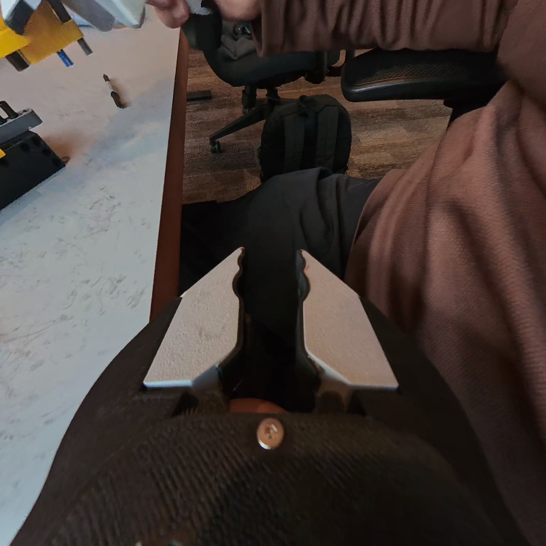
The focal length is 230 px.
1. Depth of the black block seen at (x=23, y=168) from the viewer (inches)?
Roughly 6.1 inches
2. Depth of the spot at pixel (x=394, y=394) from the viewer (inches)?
Roughly 2.4 inches
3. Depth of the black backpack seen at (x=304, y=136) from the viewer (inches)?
Roughly 27.4 inches
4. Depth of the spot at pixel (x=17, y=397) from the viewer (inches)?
Roughly 3.9 inches
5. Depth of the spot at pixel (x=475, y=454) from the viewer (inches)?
Roughly 2.0 inches
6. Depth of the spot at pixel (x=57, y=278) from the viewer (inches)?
Roughly 5.1 inches
